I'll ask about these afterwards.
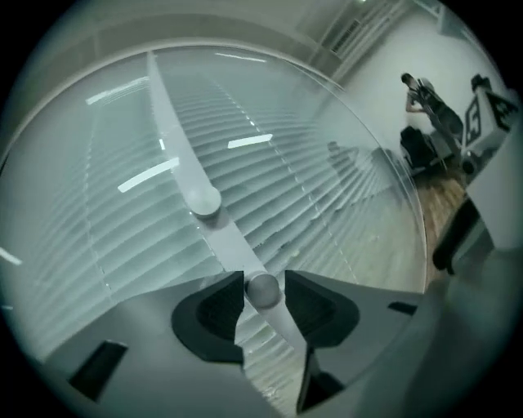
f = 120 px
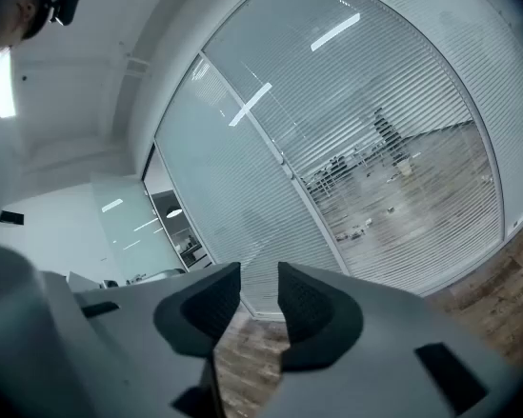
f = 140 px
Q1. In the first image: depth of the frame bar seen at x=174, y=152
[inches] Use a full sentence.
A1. As far as I can tell, the frame bar seen at x=174, y=152 is 4.8 in from the camera.

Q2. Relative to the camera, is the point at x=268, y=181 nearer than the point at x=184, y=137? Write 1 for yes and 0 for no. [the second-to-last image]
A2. 0

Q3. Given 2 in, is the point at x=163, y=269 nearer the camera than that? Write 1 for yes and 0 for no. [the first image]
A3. 0

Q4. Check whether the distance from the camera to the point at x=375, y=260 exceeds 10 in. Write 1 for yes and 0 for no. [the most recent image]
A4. 1

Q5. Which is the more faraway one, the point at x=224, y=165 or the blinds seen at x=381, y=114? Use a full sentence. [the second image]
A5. When the point at x=224, y=165 and the blinds seen at x=381, y=114 are compared by camera distance, the farther is the point at x=224, y=165.

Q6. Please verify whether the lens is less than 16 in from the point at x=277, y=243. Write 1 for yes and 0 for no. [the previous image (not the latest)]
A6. 1

